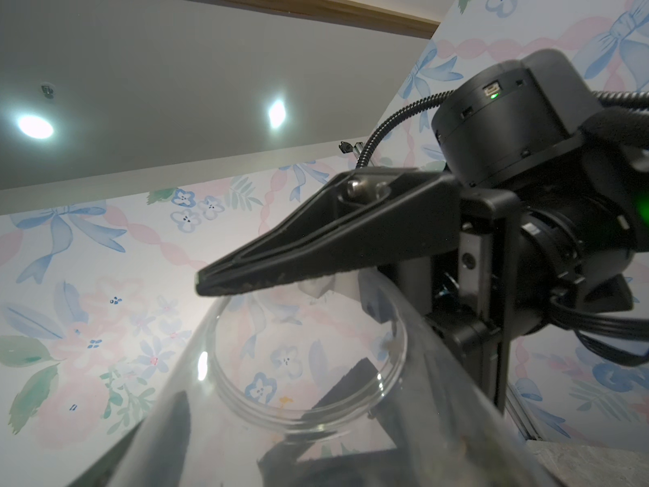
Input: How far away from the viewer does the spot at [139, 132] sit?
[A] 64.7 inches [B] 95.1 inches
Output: [A] 64.7 inches
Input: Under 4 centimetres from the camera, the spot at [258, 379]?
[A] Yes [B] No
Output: [B] No
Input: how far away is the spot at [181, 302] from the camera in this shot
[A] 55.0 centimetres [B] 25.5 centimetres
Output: [A] 55.0 centimetres
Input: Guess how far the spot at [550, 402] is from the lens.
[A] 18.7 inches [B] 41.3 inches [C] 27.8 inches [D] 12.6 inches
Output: [C] 27.8 inches
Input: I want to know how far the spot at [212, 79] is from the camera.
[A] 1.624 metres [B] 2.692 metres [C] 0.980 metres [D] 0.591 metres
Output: [A] 1.624 metres
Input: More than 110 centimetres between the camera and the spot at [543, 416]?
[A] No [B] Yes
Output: [A] No
